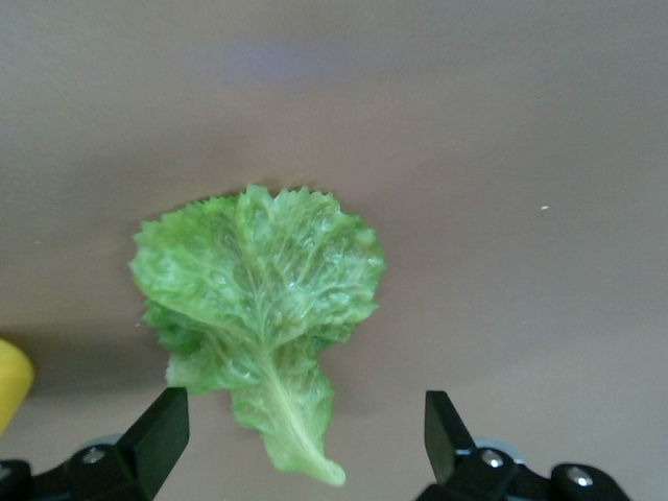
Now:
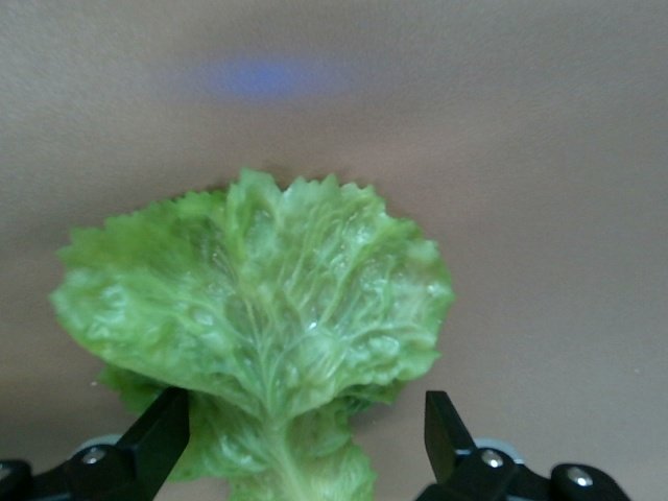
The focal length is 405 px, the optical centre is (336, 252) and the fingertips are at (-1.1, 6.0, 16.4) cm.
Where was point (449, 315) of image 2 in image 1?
[382, 278]
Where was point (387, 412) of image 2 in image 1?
[342, 349]
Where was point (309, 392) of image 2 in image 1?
[289, 328]
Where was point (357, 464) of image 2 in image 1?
[321, 384]
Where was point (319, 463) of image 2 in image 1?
[295, 380]
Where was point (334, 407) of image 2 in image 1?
[305, 344]
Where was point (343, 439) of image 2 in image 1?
[312, 364]
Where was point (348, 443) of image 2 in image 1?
[315, 367]
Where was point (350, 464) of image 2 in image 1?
[316, 383]
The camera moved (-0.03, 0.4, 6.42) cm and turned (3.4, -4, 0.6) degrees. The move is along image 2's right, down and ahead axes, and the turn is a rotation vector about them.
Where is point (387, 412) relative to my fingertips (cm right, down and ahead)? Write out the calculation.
Match in image 1: (342, 349)
Lens distortion: small
Without the rotation = (342, 349) rotated by (-3.4, 4, -0.6) degrees = (372, 375)
Disparity in y = 375 - 412 = -37 px
Pixels from centre = 375 - 252 = 123 px
Depth = (focal length * move down - pixels from centre * move ahead) / disparity = (405 * 0.4 - 123 * 6.42) / (-37) = (162 - 789.66) / (-37) = -627.66 / (-37) = 17.0 cm
Right of the camera = (x - centre x) * depth / focal length = (387 - 336) * 17.0 / 405 = 2.1 cm
Down from the camera = (y - centre y) * depth / focal length = (412 - 252) * 17.0 / 405 = 6.7 cm
From the fingertips = (right, down, depth) - fingertips = (2.1, 6.7, 17.0) - (-1.1, 6.0, 16.4) = (3.2, 0.7, 0.6) cm
Would closing now pinch that exact spot? maybe
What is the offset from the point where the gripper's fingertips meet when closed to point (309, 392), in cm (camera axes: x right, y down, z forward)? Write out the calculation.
Match in image 1: (289, 328)
Lens distortion: small
Without the rotation = (289, 328) rotated by (-3.4, 4, -0.6) degrees = (318, 353)
Disparity in y = 353 - 392 = -39 px
Pixels from centre = 353 - 252 = 101 px
Depth = (focal length * move down - pixels from centre * move ahead) / disparity = (405 * 0.4 - 101 * 6.42) / (-39) = (162 - 648.42) / (-39) = -486.42 / (-39) = 12.5 cm
Right of the camera = (x - centre x) * depth / focal length = (309 - 336) * 12.5 / 405 = -0.8 cm
Down from the camera = (y - centre y) * depth / focal length = (392 - 252) * 12.5 / 405 = 4.3 cm
From the fingertips = (right, down, depth) - fingertips = (-0.8, 4.3, 12.5) - (-1.1, 6.0, 16.4) = (0.3, -1.7, -3.9) cm
Would closing now pinch that exact spot? no
